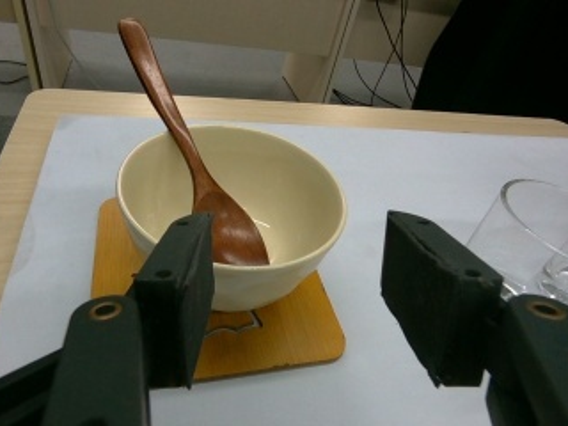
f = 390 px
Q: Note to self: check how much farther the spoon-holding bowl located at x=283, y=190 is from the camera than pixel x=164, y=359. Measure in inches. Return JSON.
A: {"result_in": 7.2}
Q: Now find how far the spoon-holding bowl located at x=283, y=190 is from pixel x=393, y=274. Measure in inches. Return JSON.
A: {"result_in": 6.5}
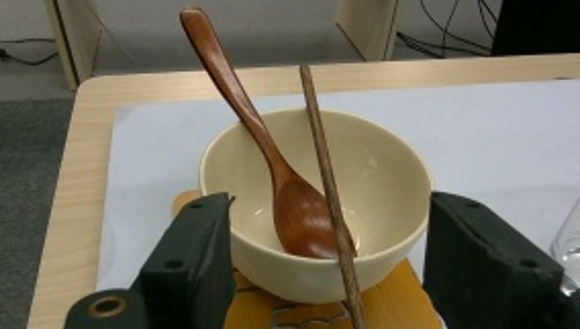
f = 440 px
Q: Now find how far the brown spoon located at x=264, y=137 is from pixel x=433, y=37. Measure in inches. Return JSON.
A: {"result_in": 87.5}
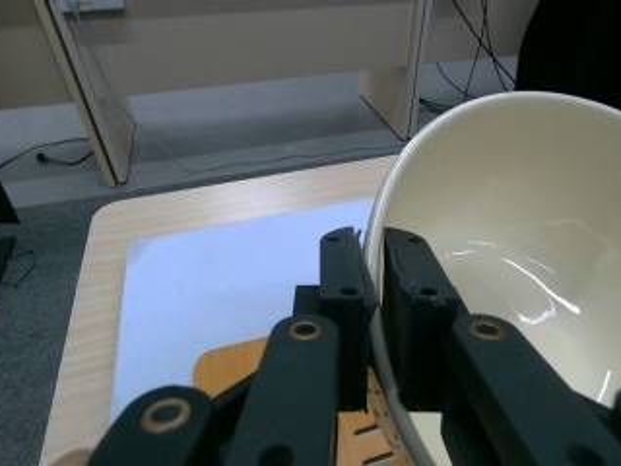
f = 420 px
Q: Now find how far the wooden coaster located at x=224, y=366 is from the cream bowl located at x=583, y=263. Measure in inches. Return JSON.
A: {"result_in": 7.6}
